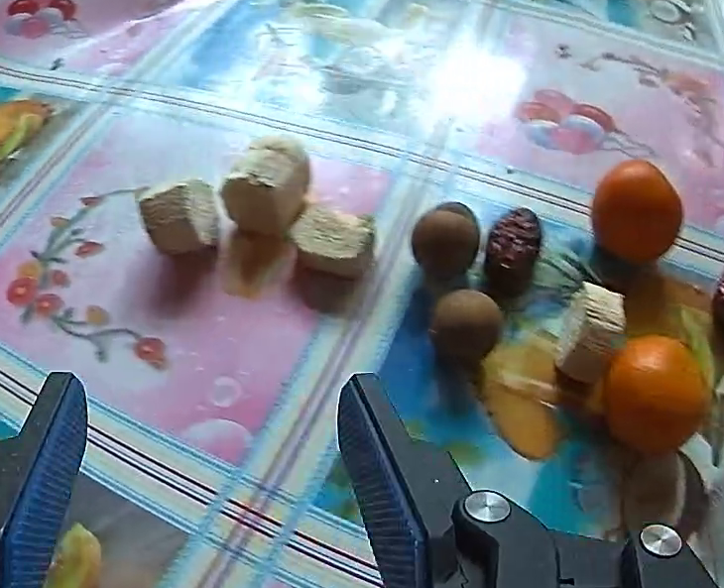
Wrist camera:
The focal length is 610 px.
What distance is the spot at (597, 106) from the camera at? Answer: It's roughly 25.8 cm from the lens.
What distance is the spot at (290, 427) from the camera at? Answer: It's roughly 17.3 cm from the lens.
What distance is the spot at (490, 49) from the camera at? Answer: It's roughly 28.2 cm from the lens.
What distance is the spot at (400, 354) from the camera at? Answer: It's roughly 18.9 cm from the lens.
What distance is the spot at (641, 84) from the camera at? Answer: It's roughly 27.0 cm from the lens.
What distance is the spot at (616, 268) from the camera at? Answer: It's roughly 20.8 cm from the lens.
